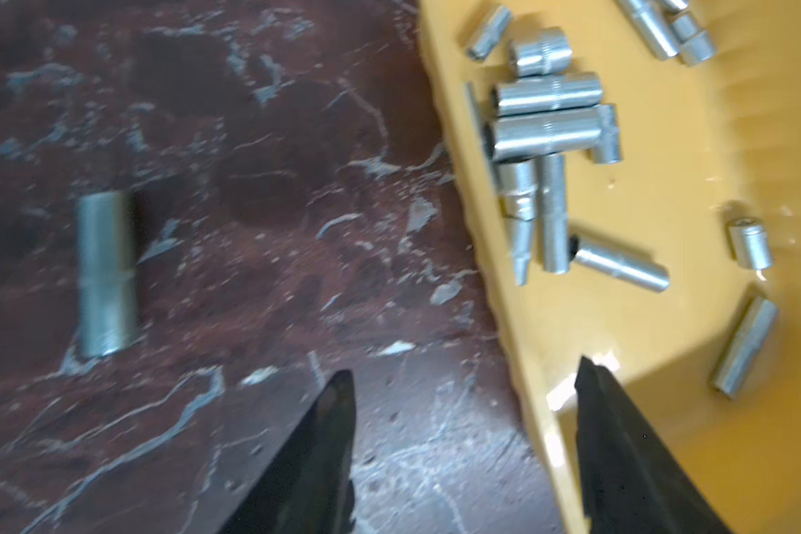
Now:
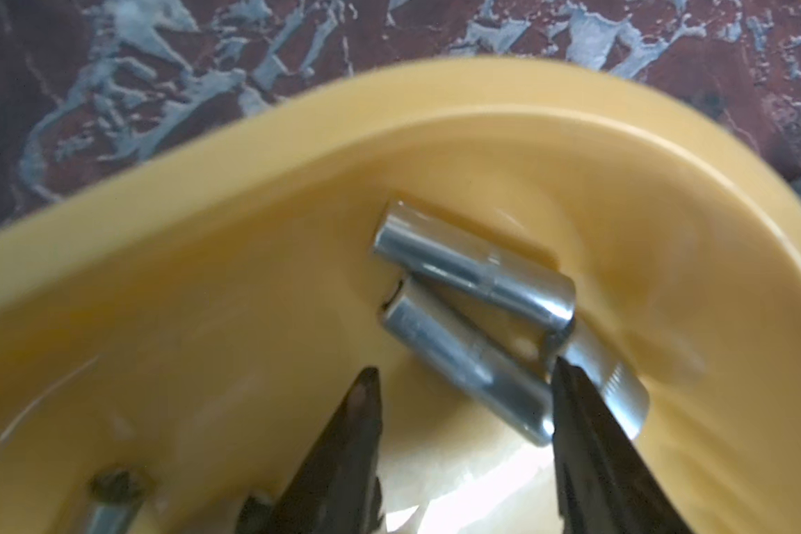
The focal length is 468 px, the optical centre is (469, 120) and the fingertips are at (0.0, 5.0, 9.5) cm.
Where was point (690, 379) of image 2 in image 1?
[747, 15]
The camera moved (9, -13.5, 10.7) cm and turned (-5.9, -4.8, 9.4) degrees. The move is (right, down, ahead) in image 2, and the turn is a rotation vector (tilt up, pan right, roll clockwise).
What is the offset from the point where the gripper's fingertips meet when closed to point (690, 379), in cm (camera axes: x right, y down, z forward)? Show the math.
In image 1: (747, 15)
Lens distortion: small
Without the rotation = (747, 15) rotated by (5.9, 4.8, -9.4) degrees = (787, -96)
Shift in y = -96 - 379 = -475 px
Pixels from centre = -96 - 120 = -216 px
Depth = (focal length · move down - pixels from centre · move ahead) / shift = (468 · (-13.5) - (-216) · 10.7) / (-475) = (-6318 - (-2311.2)) / (-475) = -4006.8 / (-475) = 8.4 cm
Right of the camera ≈ 4.0 cm
Down from the camera ≈ 4.4 cm
From the fingertips = (right, down, depth) - fingertips = (4.0, 4.4, 8.4) - (0.0, 5.0, 9.5) = (4.0, -0.6, -1.1) cm
Would the fingertips close on that exact spot? maybe
